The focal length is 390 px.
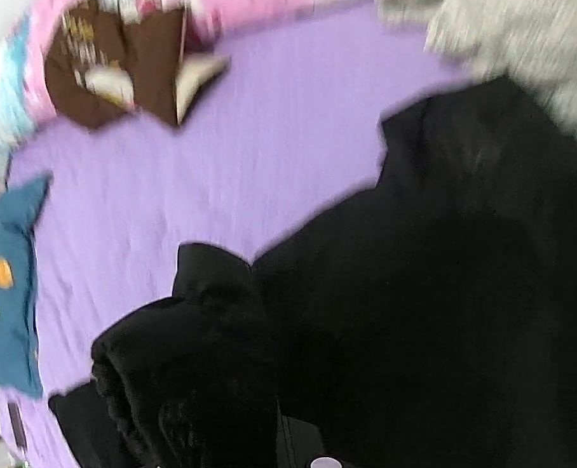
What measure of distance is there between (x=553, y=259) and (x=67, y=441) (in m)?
0.873

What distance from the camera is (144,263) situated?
25.94 inches

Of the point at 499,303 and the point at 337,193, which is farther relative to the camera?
the point at 337,193

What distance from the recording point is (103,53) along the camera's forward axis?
2.149ft

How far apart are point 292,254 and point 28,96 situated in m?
0.917

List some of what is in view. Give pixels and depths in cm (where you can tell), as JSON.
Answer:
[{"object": "purple bed", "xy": [253, 180], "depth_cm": 54.3}, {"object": "grey knit garment", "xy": [539, 2]}, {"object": "large black garment", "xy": [508, 351], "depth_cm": 28.6}]

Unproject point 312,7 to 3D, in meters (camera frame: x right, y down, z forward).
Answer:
(0.045, -0.344, 0.519)

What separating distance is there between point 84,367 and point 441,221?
0.764 meters

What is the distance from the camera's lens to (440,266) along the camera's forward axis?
1.114 feet

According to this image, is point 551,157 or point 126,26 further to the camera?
point 126,26

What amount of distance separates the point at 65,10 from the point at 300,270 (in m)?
0.800

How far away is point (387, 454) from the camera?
31.3 centimetres

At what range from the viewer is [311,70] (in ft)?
1.697

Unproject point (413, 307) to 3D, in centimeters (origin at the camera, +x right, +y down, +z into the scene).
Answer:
(11.4, 6.3, 34.0)

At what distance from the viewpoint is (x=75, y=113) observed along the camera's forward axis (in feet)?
2.529

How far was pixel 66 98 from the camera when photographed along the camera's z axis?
0.739 metres

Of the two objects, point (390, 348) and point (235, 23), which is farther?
point (235, 23)

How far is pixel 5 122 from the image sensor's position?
97.8cm
